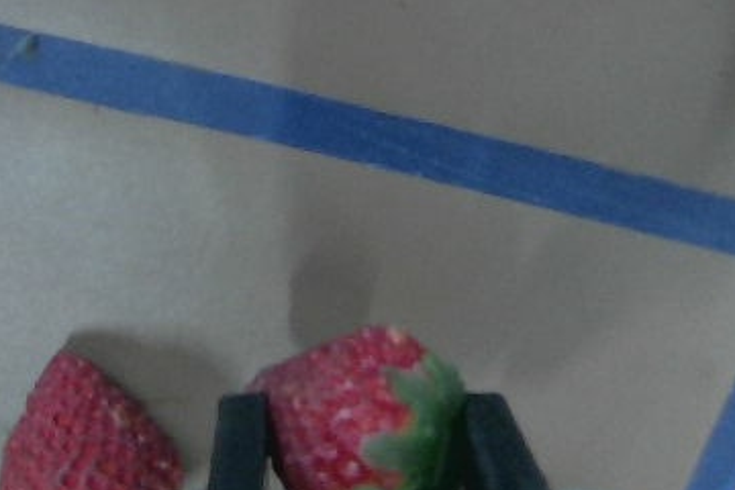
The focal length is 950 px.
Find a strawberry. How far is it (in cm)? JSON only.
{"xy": [362, 405], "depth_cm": 13.7}
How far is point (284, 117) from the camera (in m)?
0.16
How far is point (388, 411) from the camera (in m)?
0.14
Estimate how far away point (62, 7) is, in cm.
15.4
